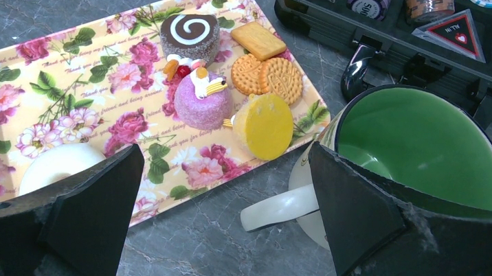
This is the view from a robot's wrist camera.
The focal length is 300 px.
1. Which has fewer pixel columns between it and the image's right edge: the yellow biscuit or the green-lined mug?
The green-lined mug.
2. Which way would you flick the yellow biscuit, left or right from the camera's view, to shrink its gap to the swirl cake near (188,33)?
Left.
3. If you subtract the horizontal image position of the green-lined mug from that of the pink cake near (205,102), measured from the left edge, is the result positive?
No.
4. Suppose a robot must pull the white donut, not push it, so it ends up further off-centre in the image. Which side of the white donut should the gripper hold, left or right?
Left.
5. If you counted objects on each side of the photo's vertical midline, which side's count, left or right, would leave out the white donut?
Right.
